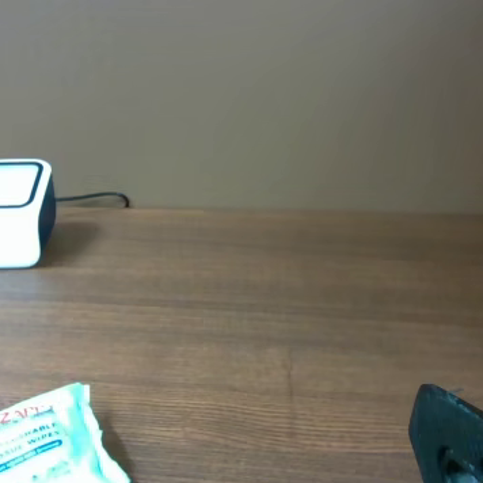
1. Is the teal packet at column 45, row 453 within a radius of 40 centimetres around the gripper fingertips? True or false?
true
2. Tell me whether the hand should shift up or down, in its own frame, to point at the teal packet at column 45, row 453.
down
